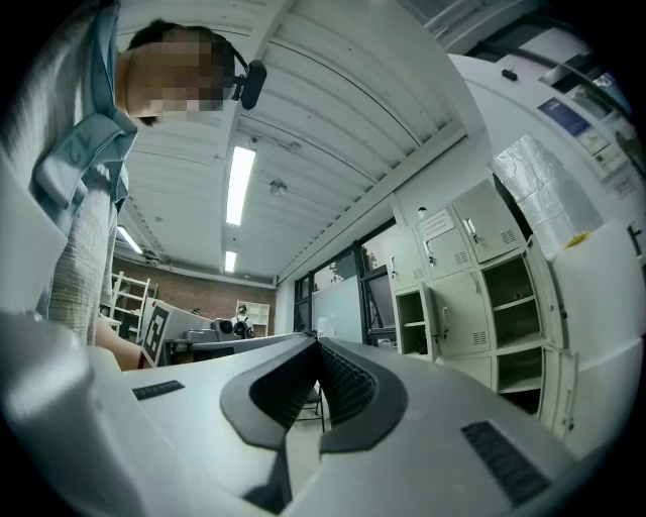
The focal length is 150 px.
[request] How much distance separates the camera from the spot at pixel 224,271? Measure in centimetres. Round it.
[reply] 426
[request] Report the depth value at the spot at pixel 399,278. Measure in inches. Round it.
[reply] 41
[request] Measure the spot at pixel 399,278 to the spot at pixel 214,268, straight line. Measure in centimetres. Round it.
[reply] 484
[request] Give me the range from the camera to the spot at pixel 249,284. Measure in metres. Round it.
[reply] 4.63
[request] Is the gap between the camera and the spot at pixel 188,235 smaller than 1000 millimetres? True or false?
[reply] false
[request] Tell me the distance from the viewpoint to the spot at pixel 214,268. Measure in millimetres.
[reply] 4124
